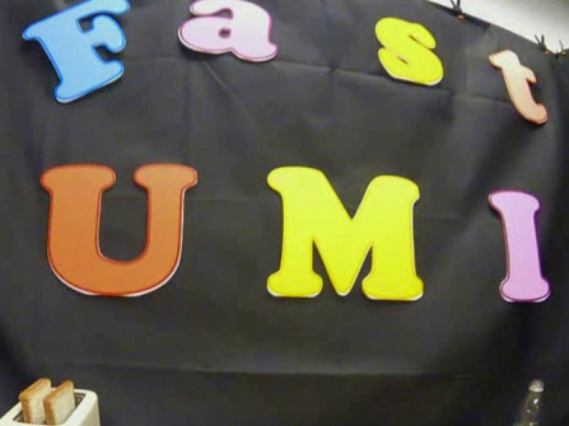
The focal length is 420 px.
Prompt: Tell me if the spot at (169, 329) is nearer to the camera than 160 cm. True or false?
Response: True.

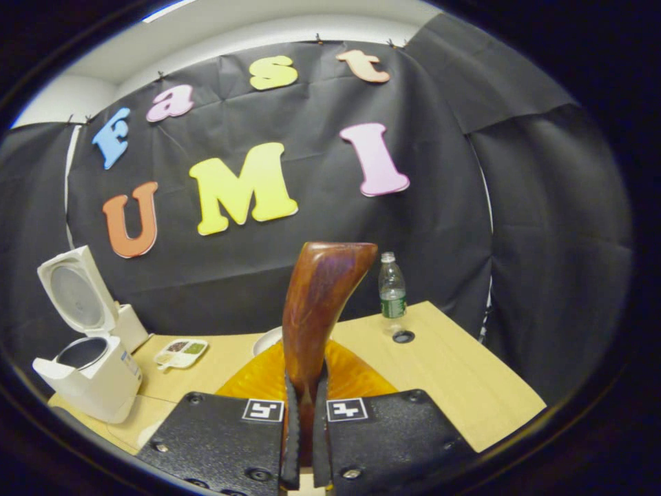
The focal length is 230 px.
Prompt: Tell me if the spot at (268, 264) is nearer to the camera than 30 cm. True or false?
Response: False.

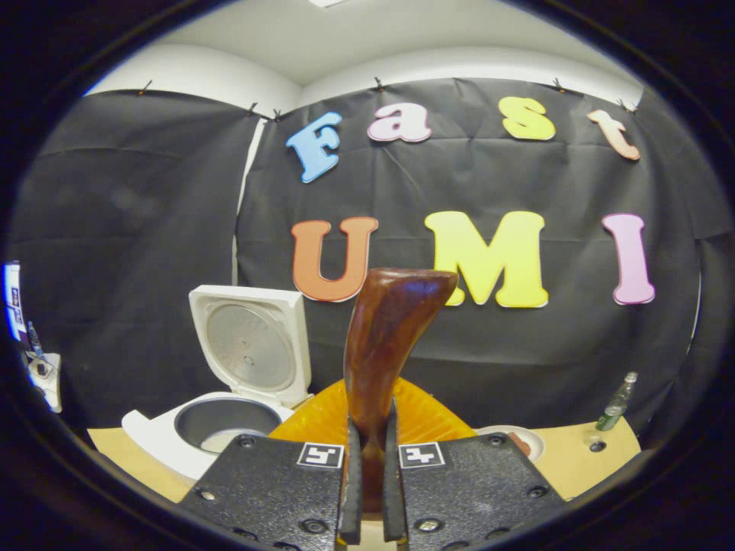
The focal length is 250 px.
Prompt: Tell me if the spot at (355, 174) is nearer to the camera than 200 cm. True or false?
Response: True.

